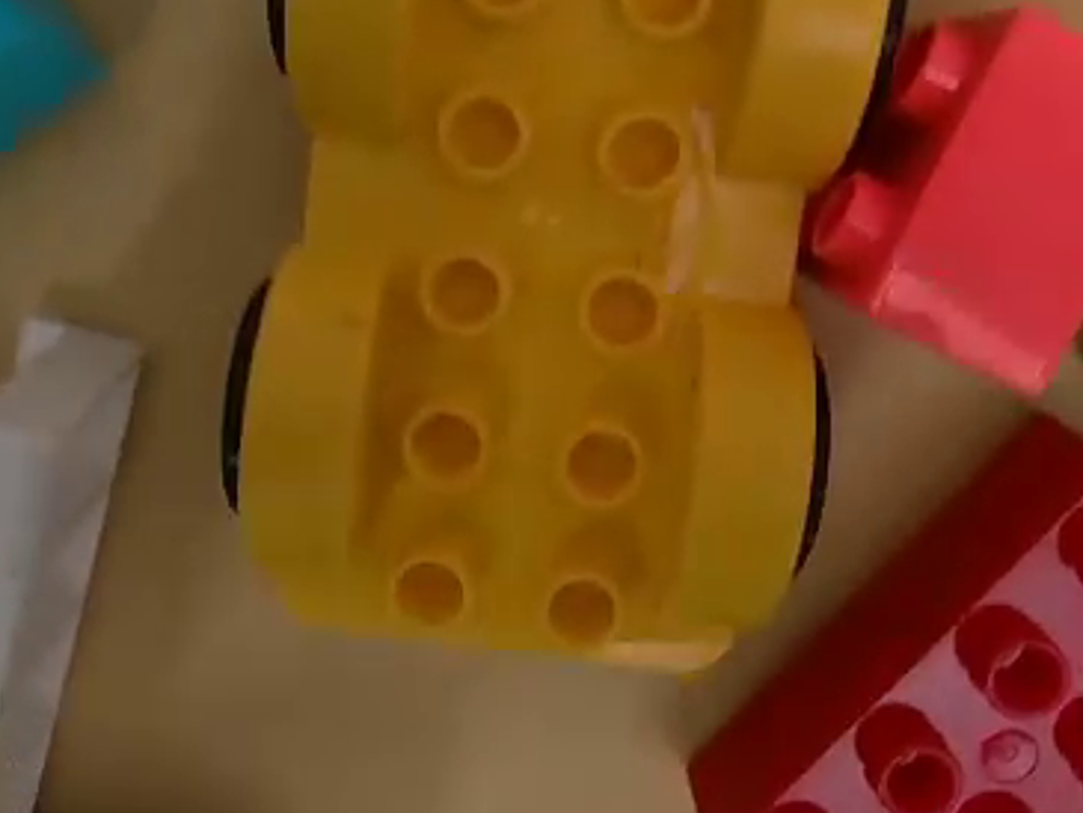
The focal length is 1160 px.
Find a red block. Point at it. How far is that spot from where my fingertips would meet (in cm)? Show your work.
Where the fingertips would meet: pixel (520, 677), depth ≈ 9.5 cm
Red block: pixel (974, 224), depth ≈ 11.4 cm
Ahead = object depth - fingertip depth = 11.4 - 9.5 = 1.9 cm
Right of the fingertips ≈ 4.5 cm
Down from the fingertips ≈ -3.8 cm
Distance = √(ahead² + right² + down²) = √(1.9² + 4.5² + (-3.8)²) = 6.2 cm
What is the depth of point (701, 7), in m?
0.12
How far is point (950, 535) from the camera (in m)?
0.14
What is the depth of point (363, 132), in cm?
12.1
